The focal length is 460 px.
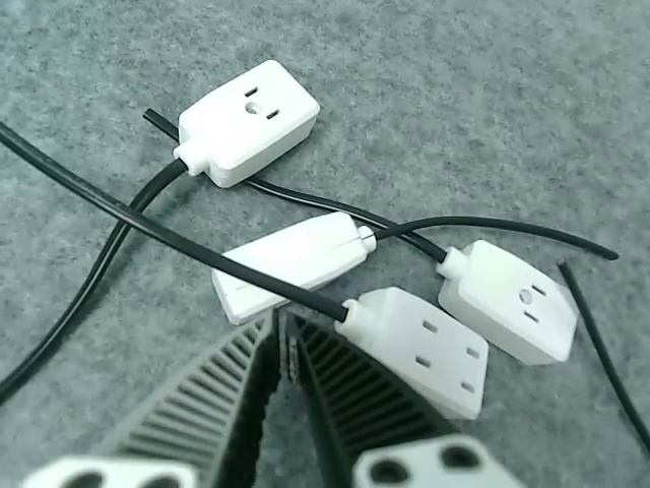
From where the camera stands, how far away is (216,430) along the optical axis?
0.269ft

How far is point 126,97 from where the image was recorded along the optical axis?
0.181 metres

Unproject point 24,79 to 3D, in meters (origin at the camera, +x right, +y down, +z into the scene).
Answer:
(-0.109, -0.060, 0.173)

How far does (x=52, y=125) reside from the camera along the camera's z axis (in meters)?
0.171

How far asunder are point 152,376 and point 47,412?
3.2 cm

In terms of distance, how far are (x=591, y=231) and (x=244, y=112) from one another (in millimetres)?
185

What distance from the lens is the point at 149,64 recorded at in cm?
18.8

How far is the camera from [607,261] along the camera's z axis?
232mm

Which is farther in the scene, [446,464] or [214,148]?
[214,148]

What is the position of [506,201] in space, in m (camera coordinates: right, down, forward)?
(0.092, -0.019, 0.223)

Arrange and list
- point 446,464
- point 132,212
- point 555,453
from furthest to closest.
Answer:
1. point 555,453
2. point 132,212
3. point 446,464

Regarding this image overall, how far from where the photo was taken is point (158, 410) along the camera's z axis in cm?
8.7

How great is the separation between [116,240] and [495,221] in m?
0.159

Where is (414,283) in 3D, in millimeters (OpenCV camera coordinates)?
(40, 17, 188)

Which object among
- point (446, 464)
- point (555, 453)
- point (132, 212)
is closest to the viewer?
point (446, 464)

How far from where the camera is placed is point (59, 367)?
0.480 feet

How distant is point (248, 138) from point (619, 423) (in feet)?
0.647

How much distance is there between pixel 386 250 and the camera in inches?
7.43

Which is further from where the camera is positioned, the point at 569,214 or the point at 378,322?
the point at 569,214

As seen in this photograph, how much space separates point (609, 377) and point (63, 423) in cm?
21.1

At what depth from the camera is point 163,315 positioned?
0.158 m

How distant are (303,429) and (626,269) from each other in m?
0.186

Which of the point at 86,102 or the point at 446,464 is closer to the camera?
the point at 446,464
